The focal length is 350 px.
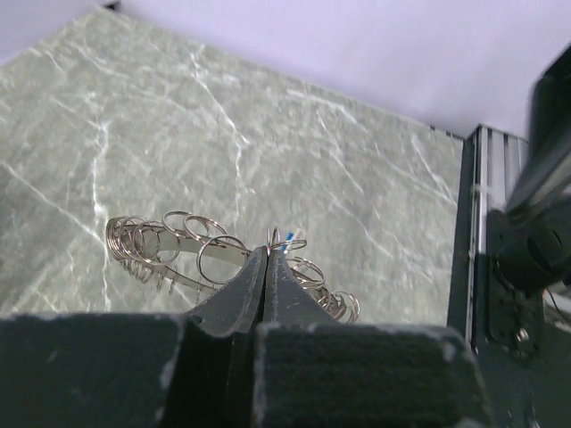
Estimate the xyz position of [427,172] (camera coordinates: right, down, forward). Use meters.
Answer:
(0.221, -0.067, 0.537)

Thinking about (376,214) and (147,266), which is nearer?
(147,266)

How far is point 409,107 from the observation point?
633 mm

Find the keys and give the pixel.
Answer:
(291, 237)

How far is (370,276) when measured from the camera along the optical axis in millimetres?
424

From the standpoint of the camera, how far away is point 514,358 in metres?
0.392

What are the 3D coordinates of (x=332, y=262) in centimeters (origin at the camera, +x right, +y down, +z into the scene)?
(5.8, 5.7, 42.6)

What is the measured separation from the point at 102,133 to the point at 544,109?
498mm

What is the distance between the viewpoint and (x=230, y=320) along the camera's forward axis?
0.252 ft

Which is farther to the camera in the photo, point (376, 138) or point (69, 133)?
point (376, 138)

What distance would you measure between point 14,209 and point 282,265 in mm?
414

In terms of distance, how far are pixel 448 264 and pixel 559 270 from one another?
118mm

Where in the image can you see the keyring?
(178, 242)

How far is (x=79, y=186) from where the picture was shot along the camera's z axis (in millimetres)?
427

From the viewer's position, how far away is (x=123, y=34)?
0.601 metres

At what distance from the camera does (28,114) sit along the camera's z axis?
47.4 centimetres

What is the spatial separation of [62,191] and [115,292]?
153 millimetres

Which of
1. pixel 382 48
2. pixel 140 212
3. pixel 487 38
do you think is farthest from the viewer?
pixel 382 48

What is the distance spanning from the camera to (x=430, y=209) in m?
0.497
